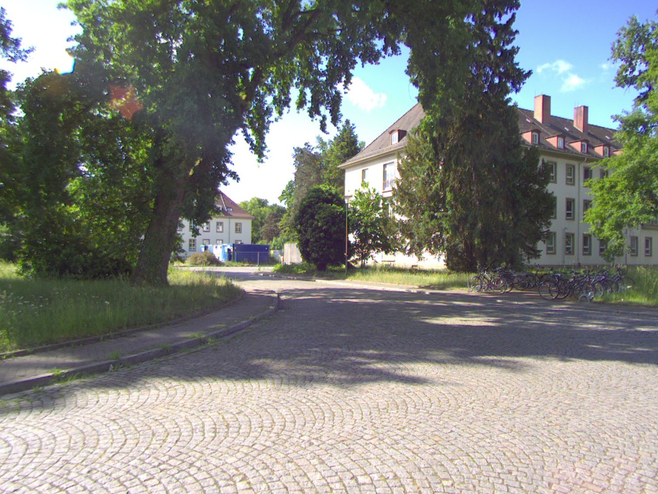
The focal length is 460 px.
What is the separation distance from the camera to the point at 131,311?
9.48m

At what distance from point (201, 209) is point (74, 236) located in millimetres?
13343

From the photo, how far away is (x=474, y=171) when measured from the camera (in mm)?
26882

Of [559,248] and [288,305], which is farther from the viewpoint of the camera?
[559,248]

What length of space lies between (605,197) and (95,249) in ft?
110

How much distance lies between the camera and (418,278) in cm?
2502

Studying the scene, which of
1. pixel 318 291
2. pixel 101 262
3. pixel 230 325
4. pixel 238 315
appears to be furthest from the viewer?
pixel 101 262

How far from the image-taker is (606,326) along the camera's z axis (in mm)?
10125

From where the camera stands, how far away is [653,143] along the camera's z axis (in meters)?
35.7

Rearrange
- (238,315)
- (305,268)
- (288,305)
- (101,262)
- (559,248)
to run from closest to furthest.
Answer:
(238,315) < (288,305) < (101,262) < (305,268) < (559,248)

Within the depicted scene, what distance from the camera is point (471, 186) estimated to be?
2772 centimetres

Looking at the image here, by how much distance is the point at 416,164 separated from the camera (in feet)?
97.4

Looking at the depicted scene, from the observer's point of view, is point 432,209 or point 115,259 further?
point 432,209

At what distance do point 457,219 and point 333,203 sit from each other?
10527 millimetres

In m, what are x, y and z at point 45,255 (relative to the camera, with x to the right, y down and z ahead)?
(-13.13, 0.35, 20.37)

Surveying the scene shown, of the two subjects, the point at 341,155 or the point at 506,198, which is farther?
the point at 341,155

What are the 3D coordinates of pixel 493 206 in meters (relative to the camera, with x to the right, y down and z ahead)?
(10.66, -2.52, 30.78)

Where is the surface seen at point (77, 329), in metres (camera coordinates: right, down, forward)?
(-4.42, 1.40, 7.77)

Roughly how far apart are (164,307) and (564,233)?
50.1 metres

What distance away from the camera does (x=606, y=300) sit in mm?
16661

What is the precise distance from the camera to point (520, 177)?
3077 cm

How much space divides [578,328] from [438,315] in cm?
298

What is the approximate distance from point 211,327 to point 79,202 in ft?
34.4
